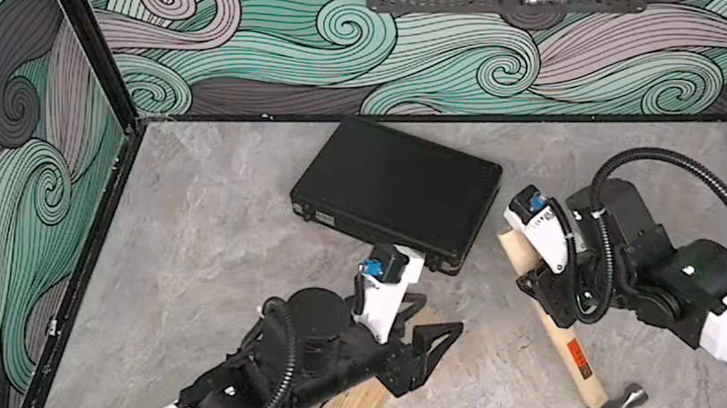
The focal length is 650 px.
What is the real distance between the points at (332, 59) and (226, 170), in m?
0.274
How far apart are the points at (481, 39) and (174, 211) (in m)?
0.601
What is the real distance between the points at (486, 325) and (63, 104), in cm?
76.0
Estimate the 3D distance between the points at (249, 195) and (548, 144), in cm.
54.5
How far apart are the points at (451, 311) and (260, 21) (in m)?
0.586
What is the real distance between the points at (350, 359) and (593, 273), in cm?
25.5
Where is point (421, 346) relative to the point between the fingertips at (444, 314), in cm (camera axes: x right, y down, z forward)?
-2.7, 1.4, -8.2
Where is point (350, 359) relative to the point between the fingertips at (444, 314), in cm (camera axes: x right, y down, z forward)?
-9.6, 2.1, -10.1
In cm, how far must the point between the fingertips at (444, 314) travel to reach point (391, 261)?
14.3
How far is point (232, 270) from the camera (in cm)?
103.1
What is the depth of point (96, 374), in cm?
91.5
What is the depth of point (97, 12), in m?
1.095
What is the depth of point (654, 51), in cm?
117.7
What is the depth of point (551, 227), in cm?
69.6
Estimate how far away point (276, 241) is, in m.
1.059
